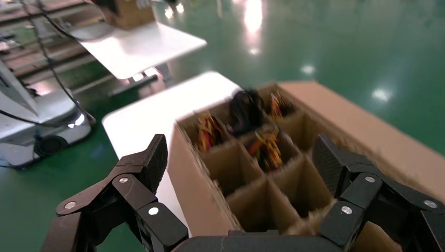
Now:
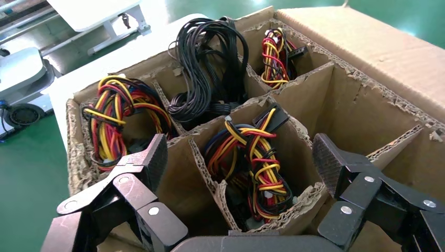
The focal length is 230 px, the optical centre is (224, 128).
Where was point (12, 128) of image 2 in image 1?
[38, 156]
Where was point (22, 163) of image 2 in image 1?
[43, 187]
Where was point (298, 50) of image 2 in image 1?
[287, 104]
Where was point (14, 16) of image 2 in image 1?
[54, 64]
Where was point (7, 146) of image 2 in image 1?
[29, 172]
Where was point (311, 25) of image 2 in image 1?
[294, 93]
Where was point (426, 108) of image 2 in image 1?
[340, 131]
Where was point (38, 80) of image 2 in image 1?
[69, 116]
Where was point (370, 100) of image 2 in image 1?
[320, 128]
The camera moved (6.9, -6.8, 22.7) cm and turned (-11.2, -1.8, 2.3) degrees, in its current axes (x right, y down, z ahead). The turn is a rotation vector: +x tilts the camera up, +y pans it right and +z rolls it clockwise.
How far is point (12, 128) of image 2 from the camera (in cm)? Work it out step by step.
In image 1: (38, 156)
Lens distortion: small
Without the rotation = (38, 156) rotated by (11.2, 1.8, -2.3) degrees = (51, 118)
Disparity in x = 51 - 12 = 39 px
Pixels from centre = 51 - 224 = -173 px
Depth = (focal length · move right - pixels from centre · move ahead) / disparity = (230 · 6.9 - (-173) · 22.7) / 39 = (1587 - (-3927.1)) / 39 = 5514.1 / 39 = 141.4 cm
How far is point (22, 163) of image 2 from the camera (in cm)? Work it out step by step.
In image 1: (43, 187)
Lens distortion: small
Without the rotation = (43, 187) rotated by (11.2, 1.8, -2.3) degrees = (61, 147)
Disparity in x = 61 - 22 = 39 px
Pixels from centre = 61 - 224 = -163 px
Depth = (focal length · move right - pixels from centre · move ahead) / disparity = (230 · 6.9 - (-163) · 22.7) / 39 = (1587 - (-3700.1)) / 39 = 5287.1 / 39 = 135.6 cm
